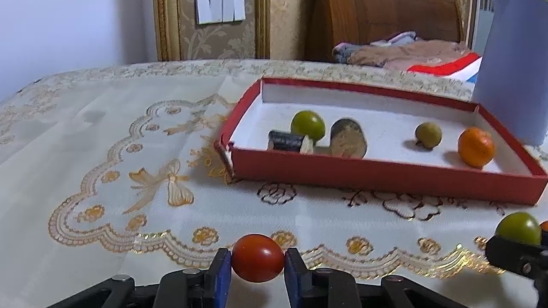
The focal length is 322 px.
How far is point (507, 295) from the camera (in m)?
0.161
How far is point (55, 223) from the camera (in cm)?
22.5
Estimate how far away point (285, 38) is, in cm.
116.9
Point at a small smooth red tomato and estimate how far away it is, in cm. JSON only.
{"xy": [258, 258], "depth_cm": 14.7}
